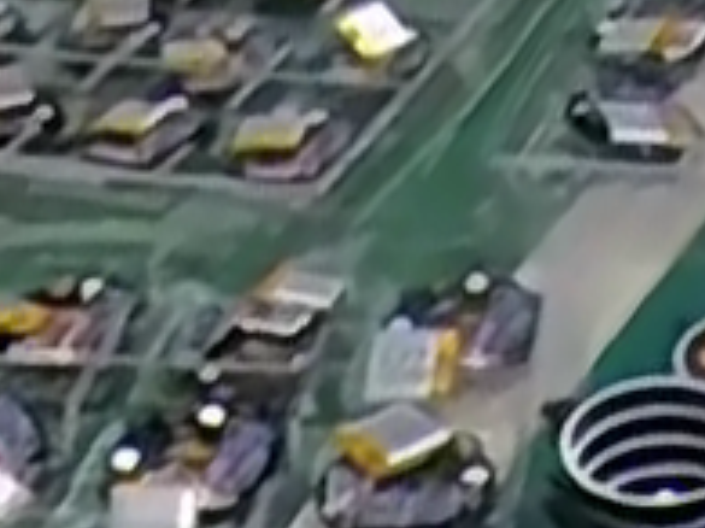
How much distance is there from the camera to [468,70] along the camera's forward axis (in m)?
0.726

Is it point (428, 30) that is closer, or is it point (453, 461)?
point (453, 461)

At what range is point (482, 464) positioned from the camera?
0.522 metres

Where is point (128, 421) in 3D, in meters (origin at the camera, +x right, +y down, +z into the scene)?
(-0.058, 0.041, 0.557)

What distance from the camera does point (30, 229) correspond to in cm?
66.3

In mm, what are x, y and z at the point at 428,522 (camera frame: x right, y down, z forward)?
(18, 62, 507)

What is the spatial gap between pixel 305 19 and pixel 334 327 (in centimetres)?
22.3

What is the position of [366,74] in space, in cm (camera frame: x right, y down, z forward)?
(0.5, -6.4, 71.9)

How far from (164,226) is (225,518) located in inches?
5.85

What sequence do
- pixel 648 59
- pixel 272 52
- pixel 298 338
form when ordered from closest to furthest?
1. pixel 298 338
2. pixel 648 59
3. pixel 272 52

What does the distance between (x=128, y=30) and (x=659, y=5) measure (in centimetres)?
19.4

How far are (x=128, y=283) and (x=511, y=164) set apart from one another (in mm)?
118

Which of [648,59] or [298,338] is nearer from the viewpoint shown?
[298,338]

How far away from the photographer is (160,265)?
62.3 cm

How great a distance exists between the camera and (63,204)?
2.210ft

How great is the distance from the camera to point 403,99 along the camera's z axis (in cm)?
69.9

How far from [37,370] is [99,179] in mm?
119

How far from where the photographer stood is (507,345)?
1.835 feet

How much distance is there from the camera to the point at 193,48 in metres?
0.766

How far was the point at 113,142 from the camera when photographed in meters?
0.719

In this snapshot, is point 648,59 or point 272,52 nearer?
point 648,59

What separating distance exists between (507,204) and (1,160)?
17.9 cm

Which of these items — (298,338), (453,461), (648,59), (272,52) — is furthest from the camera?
(272,52)
